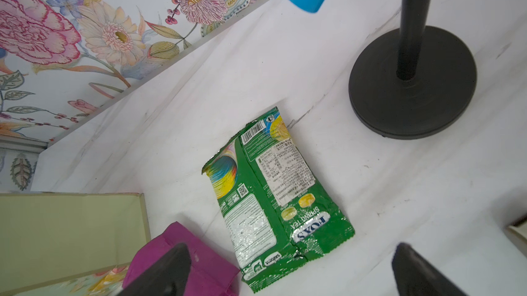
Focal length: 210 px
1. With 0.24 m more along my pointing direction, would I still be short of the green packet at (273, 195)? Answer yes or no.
No
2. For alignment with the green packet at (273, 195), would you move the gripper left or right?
Left
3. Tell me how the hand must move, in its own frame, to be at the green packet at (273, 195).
Left: 0.015 m, down: 0.068 m, forward: 0.114 m
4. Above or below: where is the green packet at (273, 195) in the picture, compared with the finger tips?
Above
